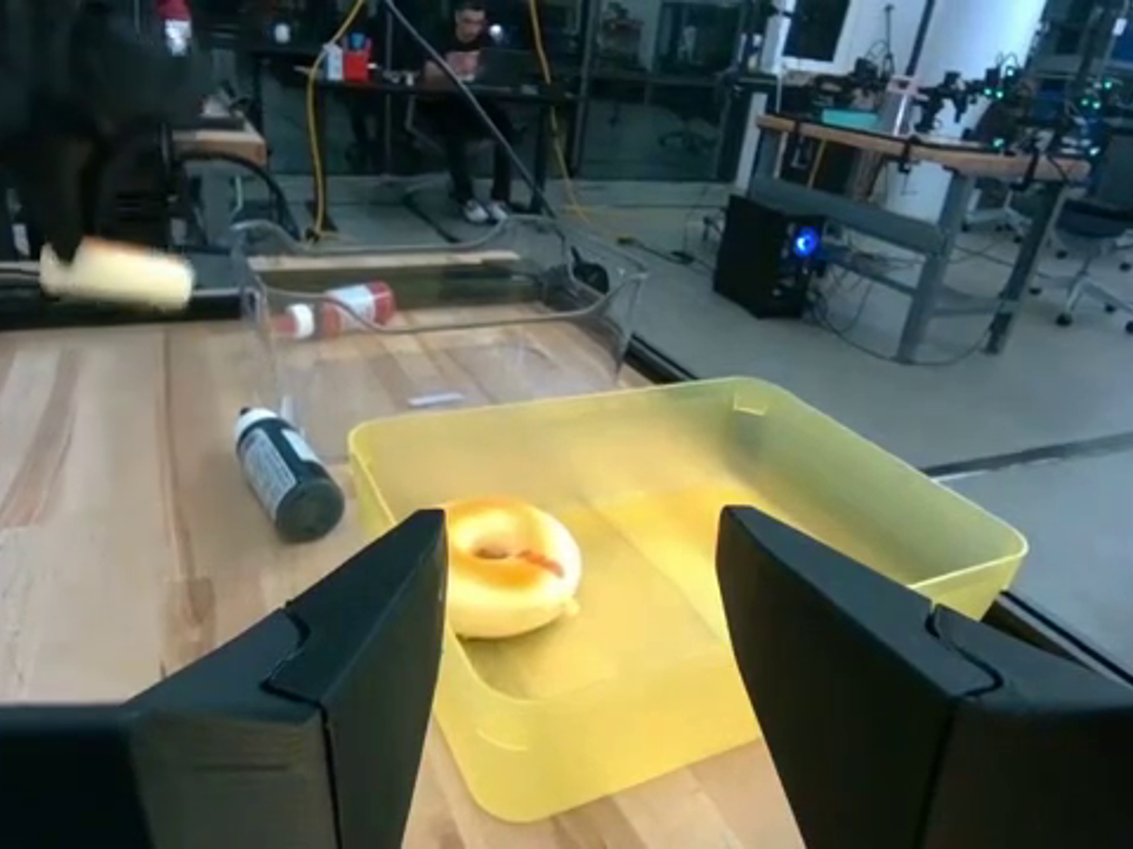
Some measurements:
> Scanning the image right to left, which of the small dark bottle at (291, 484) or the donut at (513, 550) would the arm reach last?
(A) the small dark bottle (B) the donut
A
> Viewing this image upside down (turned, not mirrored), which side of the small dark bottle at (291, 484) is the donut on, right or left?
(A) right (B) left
B
